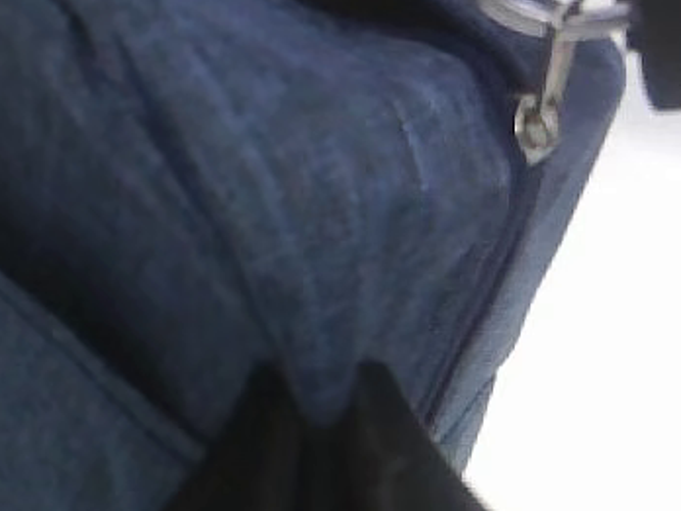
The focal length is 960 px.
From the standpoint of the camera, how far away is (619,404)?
0.32 metres

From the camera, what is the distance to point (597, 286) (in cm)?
34.3

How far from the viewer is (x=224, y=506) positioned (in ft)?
0.28

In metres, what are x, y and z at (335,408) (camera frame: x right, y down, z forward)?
(-0.001, 0.016, 0.104)

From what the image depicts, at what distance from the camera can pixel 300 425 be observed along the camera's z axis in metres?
0.10

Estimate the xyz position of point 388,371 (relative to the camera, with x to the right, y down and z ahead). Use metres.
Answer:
(0.006, 0.013, 0.115)

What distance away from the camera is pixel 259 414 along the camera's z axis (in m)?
0.10

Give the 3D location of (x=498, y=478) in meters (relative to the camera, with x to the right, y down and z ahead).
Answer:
(0.046, 0.065, 0.293)

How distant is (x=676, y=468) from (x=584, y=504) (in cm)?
3.5

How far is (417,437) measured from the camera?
99 mm

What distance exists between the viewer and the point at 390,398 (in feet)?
0.35

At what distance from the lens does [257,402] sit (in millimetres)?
105

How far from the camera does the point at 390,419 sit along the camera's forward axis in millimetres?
101
